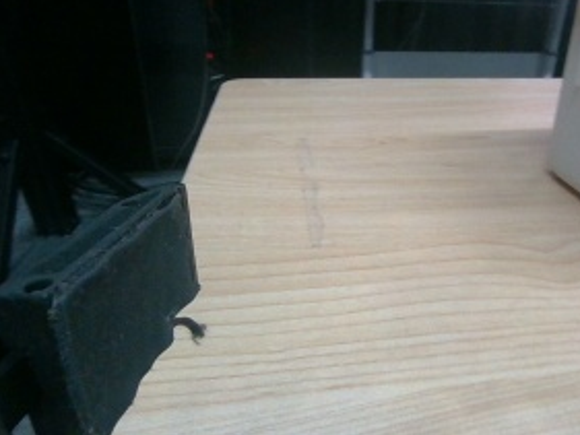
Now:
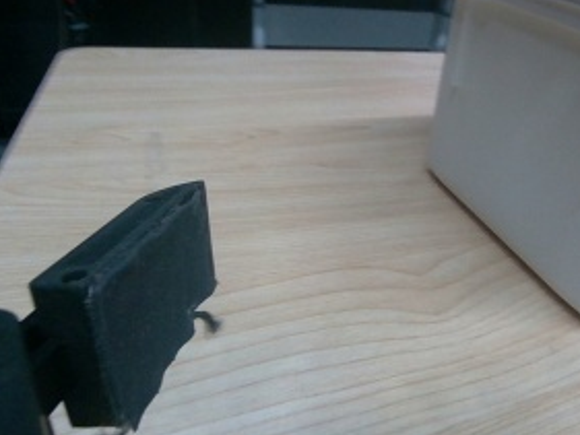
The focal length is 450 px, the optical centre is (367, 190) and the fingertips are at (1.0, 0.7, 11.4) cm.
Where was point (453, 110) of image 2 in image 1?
[575, 108]
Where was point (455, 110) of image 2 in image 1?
[577, 108]
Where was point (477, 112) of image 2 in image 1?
out of view
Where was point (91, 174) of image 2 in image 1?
[257, 165]
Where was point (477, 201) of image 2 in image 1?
out of view
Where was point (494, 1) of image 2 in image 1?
out of view
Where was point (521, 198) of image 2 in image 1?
out of view
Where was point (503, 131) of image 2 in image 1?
out of view
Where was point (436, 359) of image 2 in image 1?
[568, 317]
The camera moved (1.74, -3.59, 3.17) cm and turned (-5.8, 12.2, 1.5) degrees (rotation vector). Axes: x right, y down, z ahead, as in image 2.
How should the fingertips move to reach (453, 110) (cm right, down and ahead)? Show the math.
Match in image 1: (575, 108)
Lens distortion: small
Corrected for the turn = (575, 108) rotated by (5.8, -12.2, -1.5) degrees = (468, 63)
Disparity in y = 63 - 110 = -47 px
Pixels from centre = 63 - 190 = -127 px
Depth = (focal length × move down - pixels from centre × move ahead) / disparity = (450 × (-3.59) - (-127) × 3.17) / (-47) = (-1615.5 - (-402.59)) / (-47) = -1212.91 / (-47) = 25.8 cm
Right of the camera = (x - centre x) × depth / focal length = (453 - 367) × 25.8 / 450 = 4.9 cm
Down from the camera = (y - centre y) × depth / focal length = (110 - 190) × 25.8 / 450 = -4.6 cm
From the fingertips = (right, down, depth) - fingertips = (4.9, -4.6, 25.8) - (1.0, 0.7, 11.4) = (3.9, -5.3, 14.4) cm
Between the fingers? no
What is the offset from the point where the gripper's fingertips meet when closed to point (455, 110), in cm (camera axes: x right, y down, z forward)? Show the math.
Match in image 1: (577, 108)
Lens distortion: small
Corrected for the turn = (577, 108) rotated by (5.8, -12.2, -1.5) degrees = (470, 63)
Disparity in y = 63 - 110 = -47 px
Pixels from centre = 63 - 190 = -127 px
Depth = (focal length × move down - pixels from centre × move ahead) / disparity = (450 × (-3.59) - (-127) × 3.17) / (-47) = (-1615.5 - (-402.59)) / (-47) = -1212.91 / (-47) = 25.8 cm
Right of the camera = (x - centre x) × depth / focal length = (455 - 367) × 25.8 / 450 = 5.0 cm
Down from the camera = (y - centre y) × depth / focal length = (110 - 190) × 25.8 / 450 = -4.6 cm
From the fingertips = (right, down, depth) - fingertips = (5.0, -4.6, 25.8) - (1.0, 0.7, 11.4) = (4.0, -5.3, 14.4) cm
Between the fingers? no
